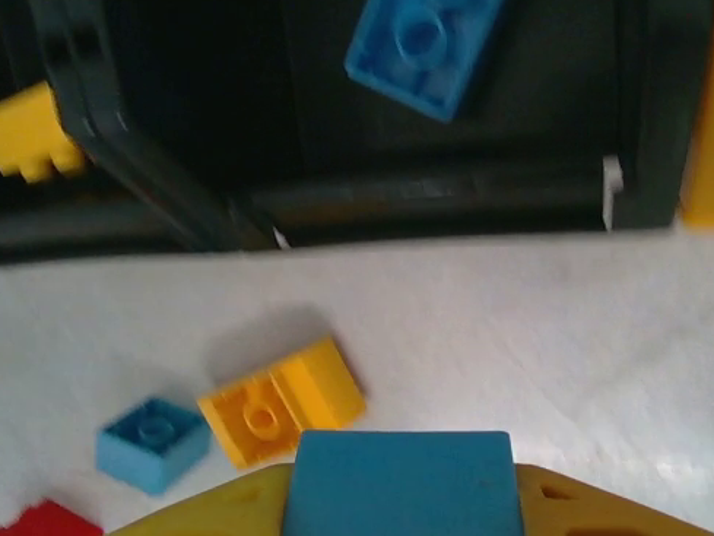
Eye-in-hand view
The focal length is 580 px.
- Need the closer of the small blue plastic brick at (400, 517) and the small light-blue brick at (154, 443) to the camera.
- the small blue plastic brick
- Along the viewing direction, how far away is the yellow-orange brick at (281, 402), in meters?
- 0.205 m
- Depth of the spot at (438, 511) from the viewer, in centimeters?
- 6.9 cm
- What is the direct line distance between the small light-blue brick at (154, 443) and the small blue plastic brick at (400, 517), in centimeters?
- 18.2 cm
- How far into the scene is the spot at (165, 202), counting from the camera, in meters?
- 0.157 m
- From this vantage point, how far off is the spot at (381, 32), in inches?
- 6.1 in
